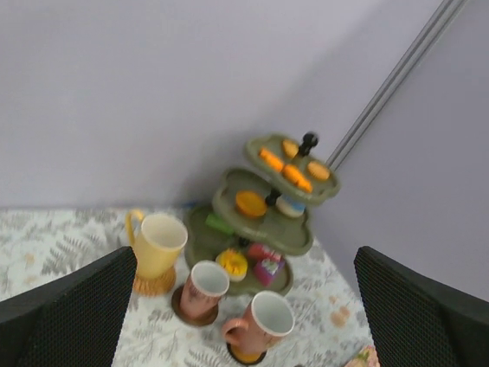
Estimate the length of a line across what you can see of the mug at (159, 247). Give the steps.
Actual size ~ 10.1 cm
Edges: (153, 214), (165, 271)
Size in pixels = sqrt((165 - 153)**2 + (271 - 214)**2) = 58 px
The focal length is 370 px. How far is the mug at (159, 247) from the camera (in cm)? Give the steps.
Distance = focal length * actual size / size in pixels = 370 * 10.1 / 58 = 64.4 cm
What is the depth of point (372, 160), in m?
0.95
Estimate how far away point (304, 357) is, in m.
0.71
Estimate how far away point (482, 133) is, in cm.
76.1
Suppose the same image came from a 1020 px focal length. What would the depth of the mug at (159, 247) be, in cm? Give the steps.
Distance = focal length * actual size / size in pixels = 1020 * 10.1 / 58 = 177.6 cm
